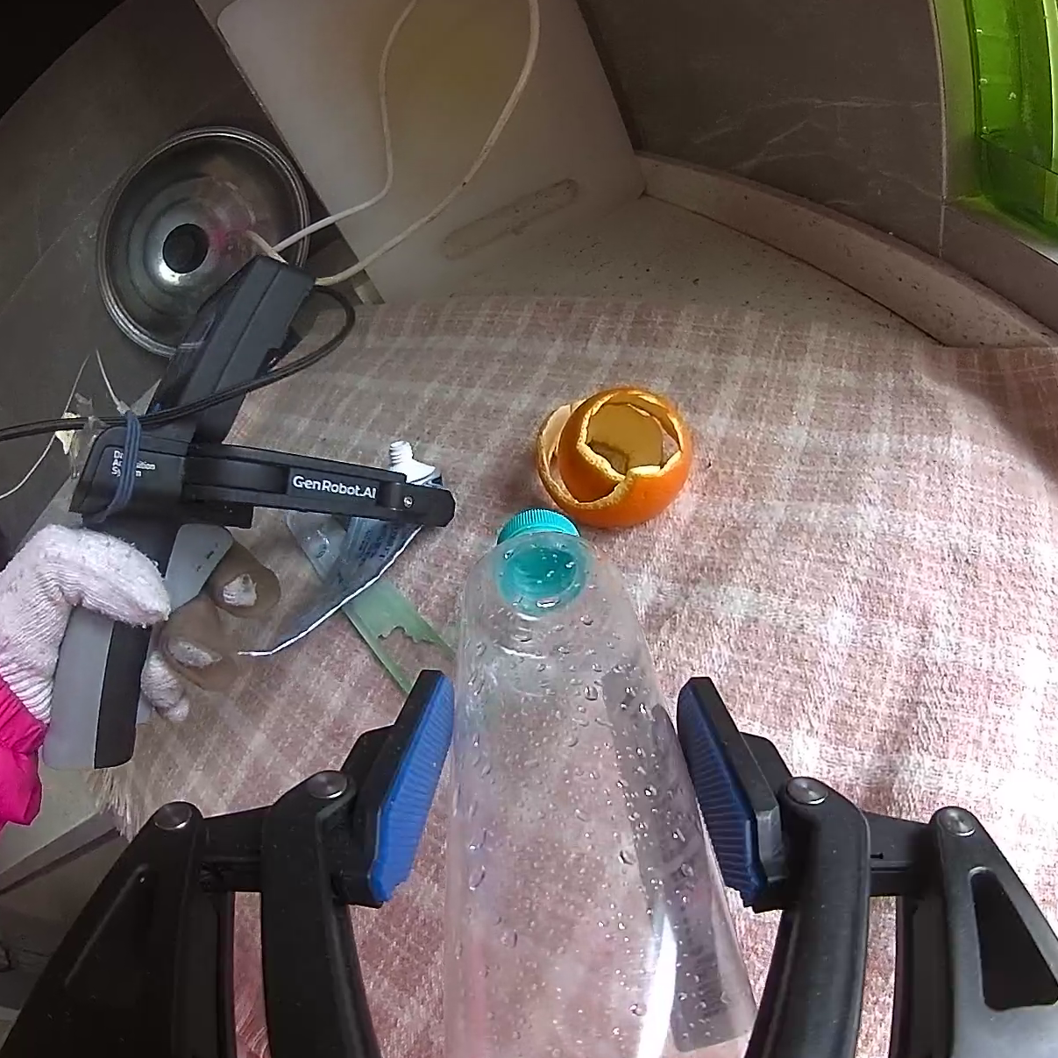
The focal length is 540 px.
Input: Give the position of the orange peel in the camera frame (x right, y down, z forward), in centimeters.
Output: (2.0, -2.9, 23.9)
